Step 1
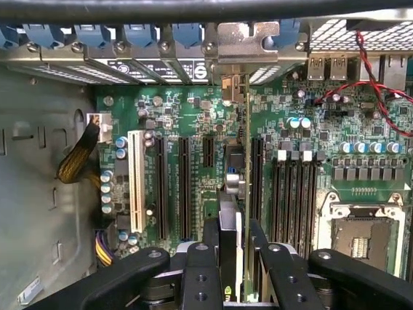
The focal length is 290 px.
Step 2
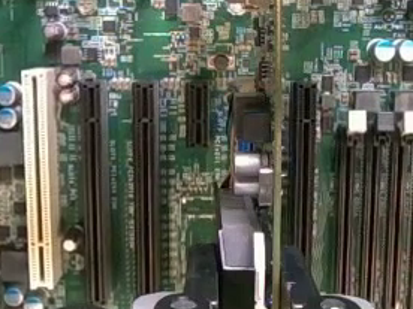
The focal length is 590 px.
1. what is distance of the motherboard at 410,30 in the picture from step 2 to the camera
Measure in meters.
0.227 m
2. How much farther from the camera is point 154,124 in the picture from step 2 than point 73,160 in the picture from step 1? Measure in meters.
0.050 m
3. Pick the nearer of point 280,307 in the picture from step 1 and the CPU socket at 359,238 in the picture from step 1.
Point 280,307 in the picture from step 1
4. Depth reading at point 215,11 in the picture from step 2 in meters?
0.226 m
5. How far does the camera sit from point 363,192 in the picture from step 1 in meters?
0.247 m
